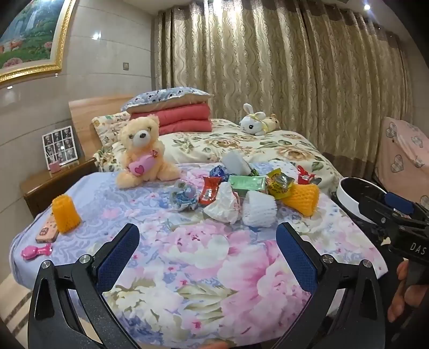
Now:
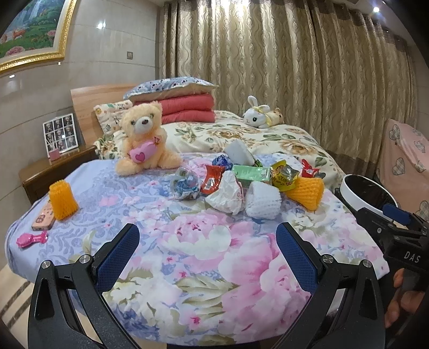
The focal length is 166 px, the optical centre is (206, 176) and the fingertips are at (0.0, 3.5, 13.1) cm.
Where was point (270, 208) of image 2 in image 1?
[266, 217]
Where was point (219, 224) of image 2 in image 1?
[218, 234]
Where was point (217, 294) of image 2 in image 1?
[217, 300]
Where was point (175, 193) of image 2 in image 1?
[175, 205]
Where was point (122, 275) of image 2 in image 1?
[127, 284]
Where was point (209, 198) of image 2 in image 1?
[207, 209]
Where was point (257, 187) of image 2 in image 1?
[253, 196]
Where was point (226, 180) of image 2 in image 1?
[223, 191]
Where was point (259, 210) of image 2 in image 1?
[255, 219]
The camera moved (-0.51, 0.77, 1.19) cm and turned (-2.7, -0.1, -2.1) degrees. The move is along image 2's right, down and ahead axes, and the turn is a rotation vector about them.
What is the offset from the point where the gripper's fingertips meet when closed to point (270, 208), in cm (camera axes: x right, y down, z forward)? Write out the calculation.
In image 1: (266, 217)
Lens distortion: small
With the camera's turn undone = (266, 217) rotated by (2.7, 0.1, 2.1) degrees = (264, 211)
Shift in x = 264 − 270 = -6 px, too small to triangulate
Depth ≈ 25.6 cm
Right of the camera ≈ 10.6 cm
Down from the camera ≈ 5.3 cm
Offset = (right, down, depth) − fingertips = (10.6, 5.3, 25.6) − (0.0, 3.5, 13.1) = (10.6, 1.8, 12.5) cm
Is that point where the fingertips would close? no
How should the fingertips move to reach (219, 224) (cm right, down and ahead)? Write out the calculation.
In image 1: (218, 234)
Lens distortion: small
With the camera's turn undone = (218, 234) rotated by (2.7, 0.1, 2.1) degrees = (216, 226)
Shift in x = 216 − 219 = -3 px, too small to triangulate
Depth ≈ 26.8 cm
Right of the camera ≈ 2.2 cm
Down from the camera ≈ 8.0 cm
Offset = (right, down, depth) − fingertips = (2.2, 8.0, 26.8) − (0.0, 3.5, 13.1) = (2.2, 4.5, 13.7) cm
Is that point where the fingertips would close? no
